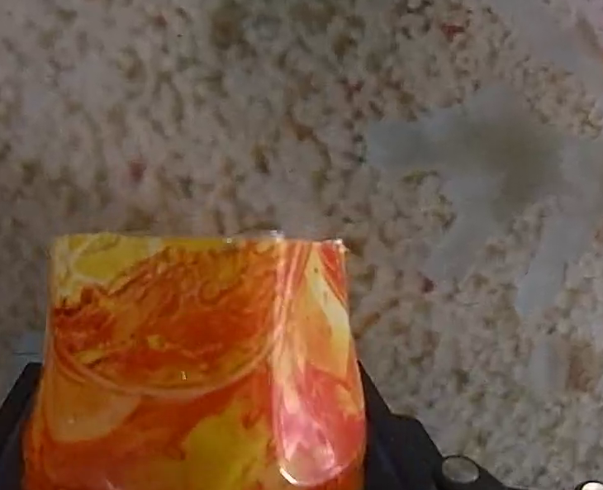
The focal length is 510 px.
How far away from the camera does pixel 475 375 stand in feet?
0.43

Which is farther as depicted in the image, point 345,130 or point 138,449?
point 345,130

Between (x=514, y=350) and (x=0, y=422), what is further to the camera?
(x=514, y=350)

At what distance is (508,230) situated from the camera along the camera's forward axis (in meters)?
0.13

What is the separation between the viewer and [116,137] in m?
0.12

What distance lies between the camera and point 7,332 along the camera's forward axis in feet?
0.39

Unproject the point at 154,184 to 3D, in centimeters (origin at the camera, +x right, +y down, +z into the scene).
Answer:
(-3.6, -1.5, 12.1)

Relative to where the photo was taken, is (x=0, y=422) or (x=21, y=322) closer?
(x=0, y=422)

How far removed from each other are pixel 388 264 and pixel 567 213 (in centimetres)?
5.7

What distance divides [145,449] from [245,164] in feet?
0.25

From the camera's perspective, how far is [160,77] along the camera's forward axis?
0.12 m

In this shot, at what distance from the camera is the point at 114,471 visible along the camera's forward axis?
6.3cm

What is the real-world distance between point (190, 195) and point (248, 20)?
48mm

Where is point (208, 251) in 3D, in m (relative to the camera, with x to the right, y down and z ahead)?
(-0.013, 0.001, 0.069)

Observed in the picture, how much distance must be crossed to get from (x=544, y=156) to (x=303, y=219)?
72mm

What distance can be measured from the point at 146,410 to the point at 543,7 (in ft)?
0.49

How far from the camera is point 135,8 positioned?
119 millimetres

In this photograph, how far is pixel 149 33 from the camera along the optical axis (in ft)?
0.39

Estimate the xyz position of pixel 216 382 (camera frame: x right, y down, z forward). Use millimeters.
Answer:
(-11, 19, 67)

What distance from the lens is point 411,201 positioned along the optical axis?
127mm

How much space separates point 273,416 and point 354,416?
21 millimetres
